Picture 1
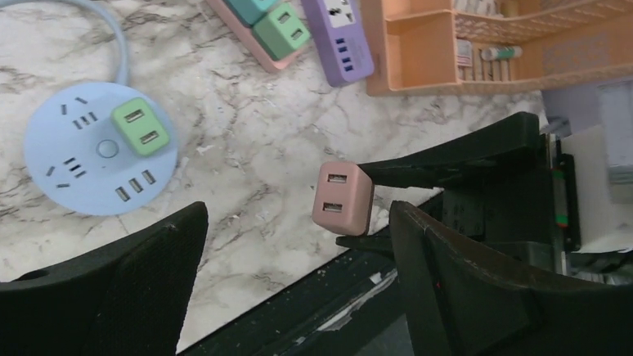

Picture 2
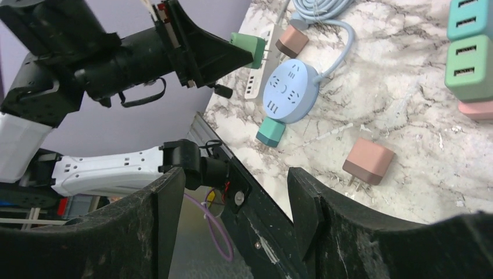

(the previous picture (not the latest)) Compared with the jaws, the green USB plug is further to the left in the image.
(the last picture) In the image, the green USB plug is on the right.
